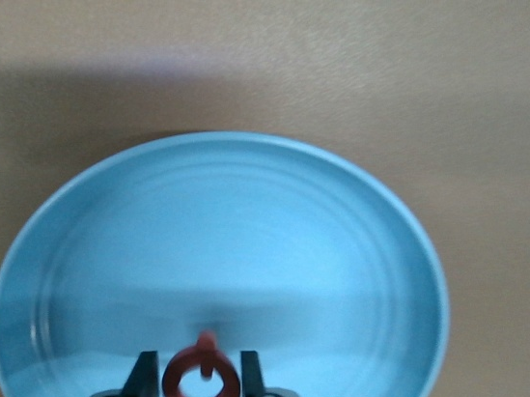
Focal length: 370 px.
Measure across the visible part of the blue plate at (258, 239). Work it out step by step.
Physical size ≈ 17.7 cm
Edges: (2, 266), (445, 288)
Apparent size = √((445 - 2)² + (288 - 266)²) = 444 px
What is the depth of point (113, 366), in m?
0.182
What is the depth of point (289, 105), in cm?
15.0
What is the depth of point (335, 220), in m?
0.159
